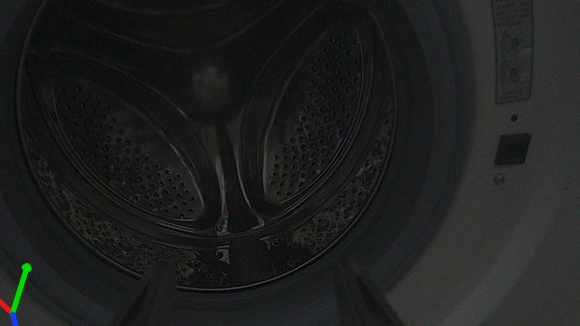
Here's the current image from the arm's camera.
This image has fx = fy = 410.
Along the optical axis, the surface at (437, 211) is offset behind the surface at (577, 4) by 4.4 centimetres.
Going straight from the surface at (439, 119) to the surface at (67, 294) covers 27.0 centimetres.
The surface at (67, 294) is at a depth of 26.2 centimetres.
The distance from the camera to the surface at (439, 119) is 26.0 centimetres.
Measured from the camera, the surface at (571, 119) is 27.1 centimetres away.
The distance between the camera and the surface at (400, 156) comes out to 29.4 centimetres.
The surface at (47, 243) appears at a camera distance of 26.4 centimetres.
